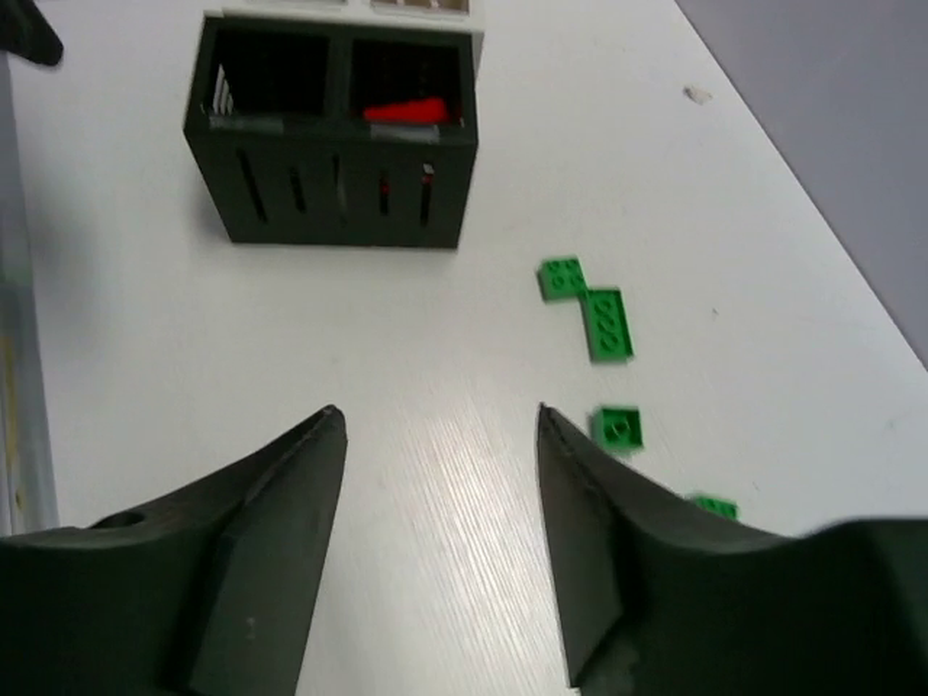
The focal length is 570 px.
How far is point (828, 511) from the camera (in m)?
0.44
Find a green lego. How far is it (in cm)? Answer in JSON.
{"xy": [561, 282], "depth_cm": 47.2}
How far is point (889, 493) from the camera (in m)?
0.45
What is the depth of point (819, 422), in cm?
47.2
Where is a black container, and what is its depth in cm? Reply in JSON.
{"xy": [297, 170], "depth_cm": 39.0}
